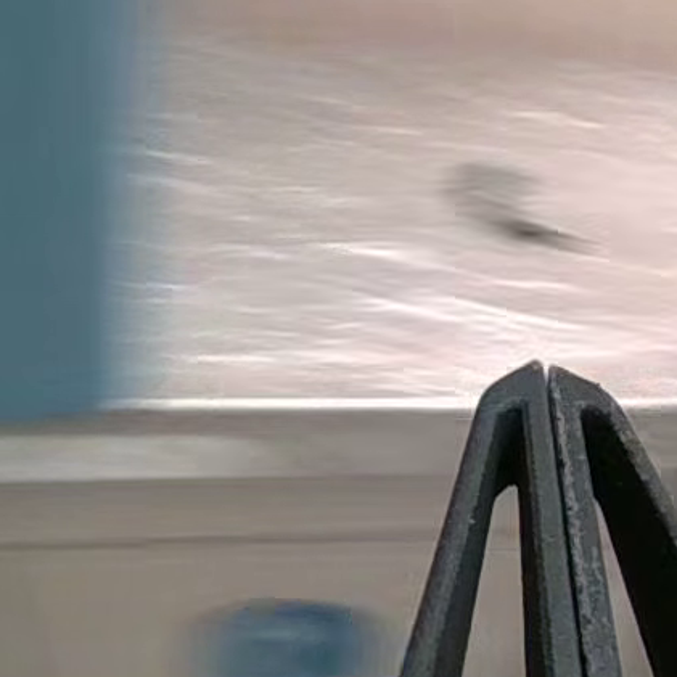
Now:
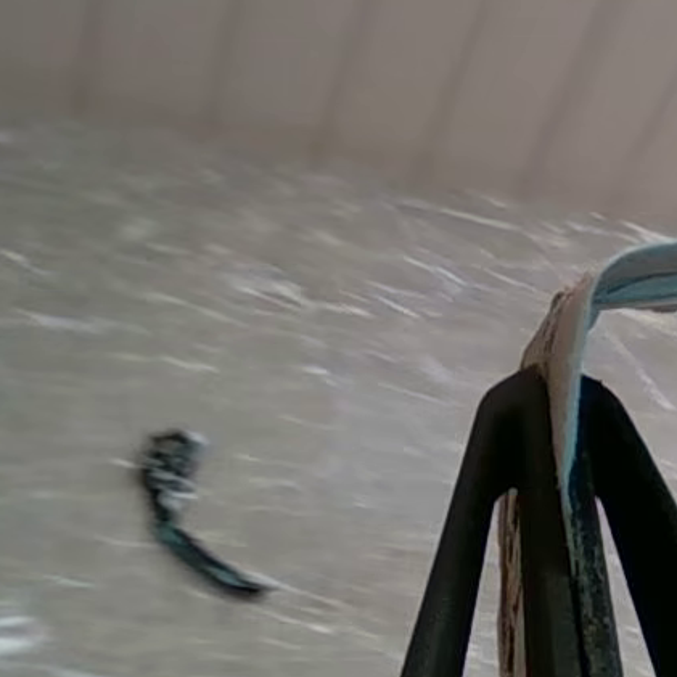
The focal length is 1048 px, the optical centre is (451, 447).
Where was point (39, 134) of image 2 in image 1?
[380, 49]
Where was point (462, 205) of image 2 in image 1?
out of view
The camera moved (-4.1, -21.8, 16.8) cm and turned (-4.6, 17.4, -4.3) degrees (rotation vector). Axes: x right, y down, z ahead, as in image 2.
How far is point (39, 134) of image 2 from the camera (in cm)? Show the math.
Same point in image 1: (380, 49)
Lens distortion: small
Corrected for the turn = (380, 49) rotated by (4.6, -17.4, 4.3) degrees = (72, -99)
Parallax in y = -99 - 134 = -233 px
Pixels from centre = -99 - 447 = -546 px
Depth = (focal length × move down - pixels from centre × move ahead) / parallax = (1048 × (-21.8) - (-546) × 16.8) / (-233) = (-22846.4 - (-9172.8)) / (-233) = -13673.6 / (-233) = 58.7 cm
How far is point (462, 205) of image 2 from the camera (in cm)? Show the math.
Same point in image 1: out of view, so can't triangulate
Estimated depth ≈ 72.6 cm
